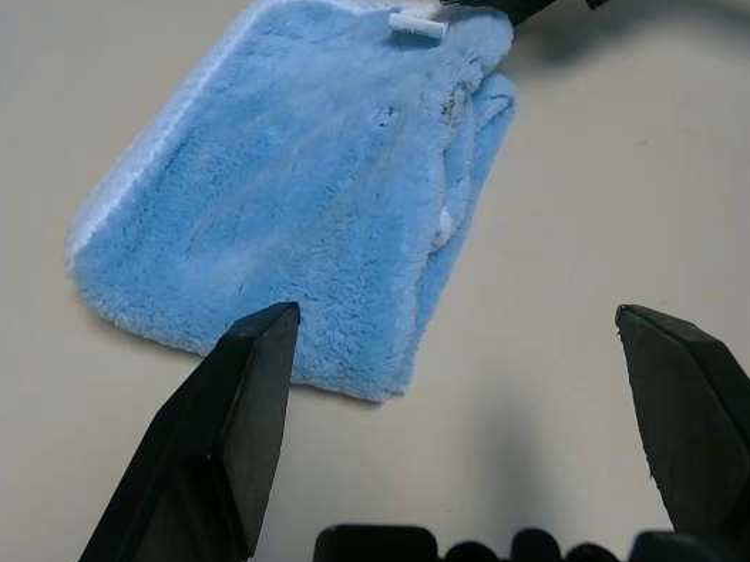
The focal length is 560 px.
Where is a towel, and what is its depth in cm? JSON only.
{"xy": [309, 172], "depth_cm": 19.9}
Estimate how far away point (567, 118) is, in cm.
24.9
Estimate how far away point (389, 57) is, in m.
0.236
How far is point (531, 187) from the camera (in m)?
0.223
